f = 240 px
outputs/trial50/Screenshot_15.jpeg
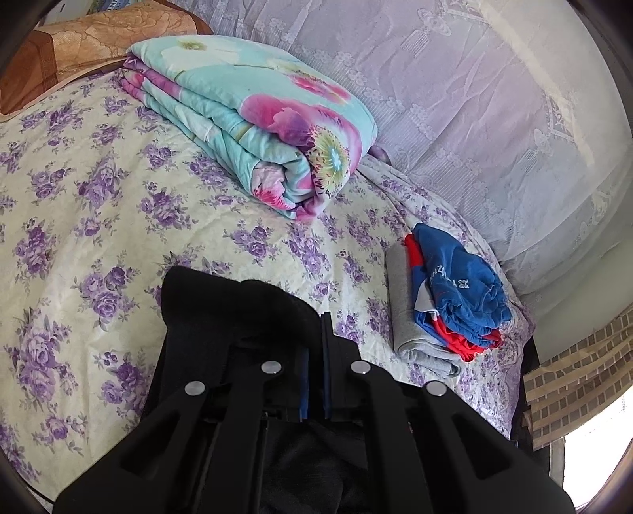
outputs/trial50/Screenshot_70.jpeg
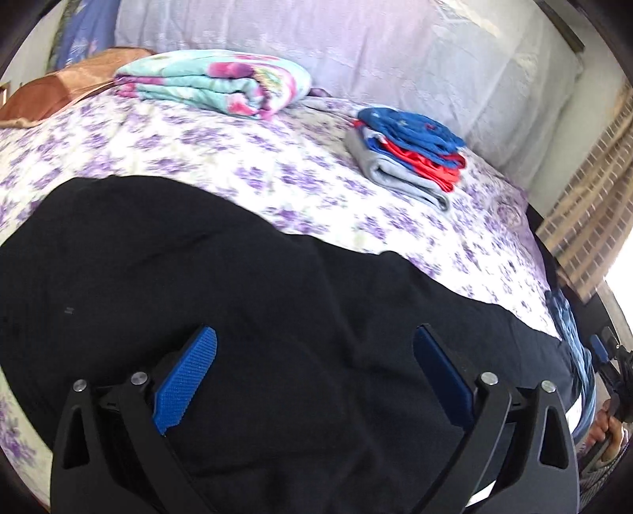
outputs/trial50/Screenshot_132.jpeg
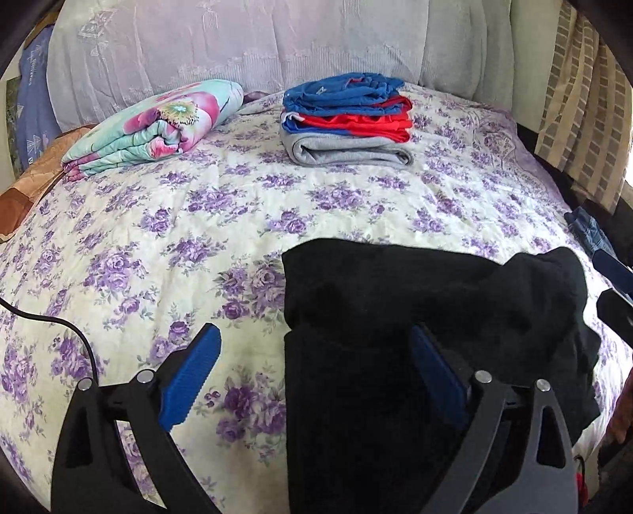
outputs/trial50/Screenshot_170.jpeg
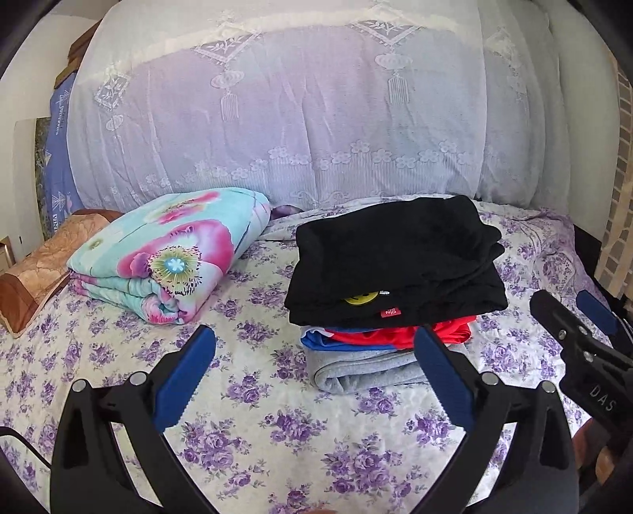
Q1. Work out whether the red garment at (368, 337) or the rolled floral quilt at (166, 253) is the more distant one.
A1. The rolled floral quilt

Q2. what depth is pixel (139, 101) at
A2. ~49.5 cm

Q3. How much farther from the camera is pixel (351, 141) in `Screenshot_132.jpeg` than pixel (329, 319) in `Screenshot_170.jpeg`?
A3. 12.7 cm

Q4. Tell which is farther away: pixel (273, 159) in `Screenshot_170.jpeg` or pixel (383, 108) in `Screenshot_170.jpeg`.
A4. Pixel (273, 159) in `Screenshot_170.jpeg`

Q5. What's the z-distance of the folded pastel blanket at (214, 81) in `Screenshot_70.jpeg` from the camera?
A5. ~35.3 cm

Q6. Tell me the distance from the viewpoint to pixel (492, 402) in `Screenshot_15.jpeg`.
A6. ~48.5 cm

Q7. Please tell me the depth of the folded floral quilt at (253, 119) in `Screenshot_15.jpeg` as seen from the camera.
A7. ~24.8 cm

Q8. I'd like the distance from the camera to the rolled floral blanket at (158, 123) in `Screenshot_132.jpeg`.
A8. ~33.8 cm

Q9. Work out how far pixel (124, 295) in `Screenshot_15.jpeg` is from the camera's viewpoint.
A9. ~14.4 cm

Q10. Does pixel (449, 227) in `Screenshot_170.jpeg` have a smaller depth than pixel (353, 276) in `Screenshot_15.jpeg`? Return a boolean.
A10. True

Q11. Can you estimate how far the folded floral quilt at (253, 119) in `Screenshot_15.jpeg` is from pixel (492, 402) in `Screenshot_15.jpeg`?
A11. ~88.1 cm

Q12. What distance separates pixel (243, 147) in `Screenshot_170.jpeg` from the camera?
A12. ~59.2 cm

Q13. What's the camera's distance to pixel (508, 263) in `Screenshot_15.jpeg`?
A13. ~63.3 cm

